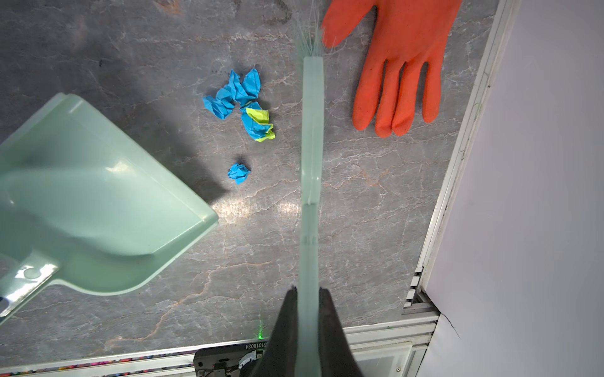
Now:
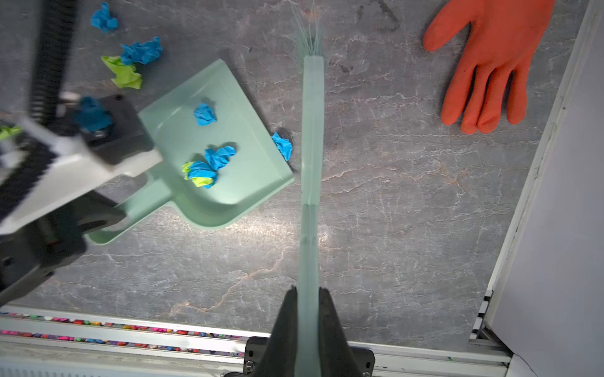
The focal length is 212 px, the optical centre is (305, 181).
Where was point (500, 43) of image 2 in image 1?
[407, 34]
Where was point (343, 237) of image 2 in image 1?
[270, 252]
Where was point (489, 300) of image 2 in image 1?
[420, 274]
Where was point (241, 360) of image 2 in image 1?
[193, 369]
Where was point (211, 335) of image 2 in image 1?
[158, 355]
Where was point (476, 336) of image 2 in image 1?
[410, 303]
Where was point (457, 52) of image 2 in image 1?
[365, 44]
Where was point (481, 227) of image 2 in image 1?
[405, 220]
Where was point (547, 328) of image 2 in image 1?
[465, 294]
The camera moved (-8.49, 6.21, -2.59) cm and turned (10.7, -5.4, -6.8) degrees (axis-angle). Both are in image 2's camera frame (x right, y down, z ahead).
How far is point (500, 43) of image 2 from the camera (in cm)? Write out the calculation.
Same point in image 1: (407, 34)
Lens distortion: small, but non-square pixels can throw off triangulation
Estimated depth ≈ 22.2 cm
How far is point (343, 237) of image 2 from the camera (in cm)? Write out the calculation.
Same point in image 1: (270, 252)
Lens distortion: small
Corrected for the turn = (270, 252) rotated by (-10.7, 5.4, 6.8) degrees = (277, 294)
Parallax in x = 277 − 343 = -66 px
Pixels from centre = 277 − 305 = -28 px
Depth = (focal length × move right − pixels from centre × move ahead) ÷ parallax = (212 × (-8.49) − (-28) × (-2.59)) ÷ (-66) = (-1799.88 − 72.52) ÷ (-66) = -1872.4 ÷ (-66) = 28.4 cm
